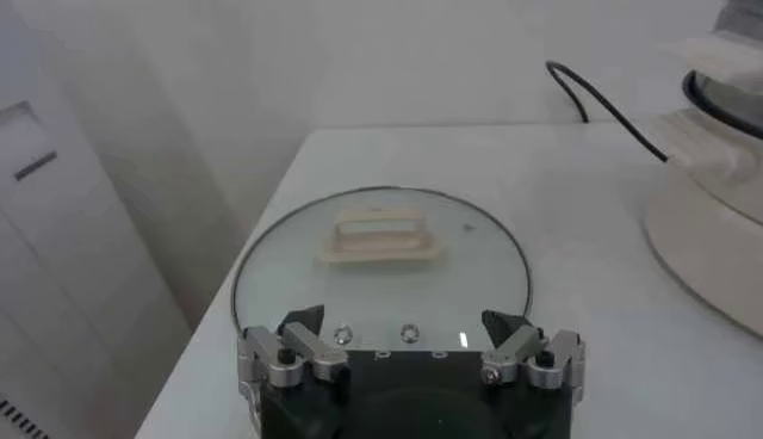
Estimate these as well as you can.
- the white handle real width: 4.8 cm
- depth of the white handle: 36.2 cm
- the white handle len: 9.3 cm
